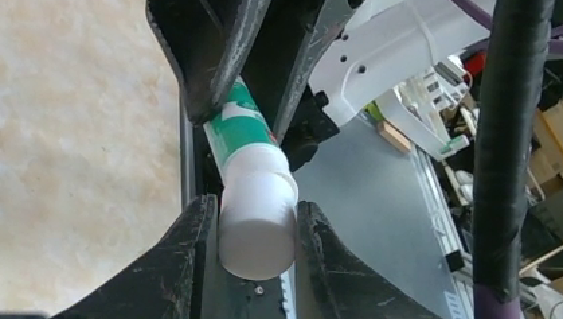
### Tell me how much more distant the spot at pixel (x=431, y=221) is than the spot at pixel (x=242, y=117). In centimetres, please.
78.4 cm

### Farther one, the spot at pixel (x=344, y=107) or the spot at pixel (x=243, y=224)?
the spot at pixel (x=344, y=107)

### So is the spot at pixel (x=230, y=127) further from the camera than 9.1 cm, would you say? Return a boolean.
true

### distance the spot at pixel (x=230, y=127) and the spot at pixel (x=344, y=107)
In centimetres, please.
35.5 cm

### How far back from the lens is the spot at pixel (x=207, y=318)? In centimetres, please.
12.0 cm

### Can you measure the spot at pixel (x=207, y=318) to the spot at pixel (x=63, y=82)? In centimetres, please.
44.7 cm

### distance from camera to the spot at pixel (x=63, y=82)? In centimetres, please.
51.5 cm

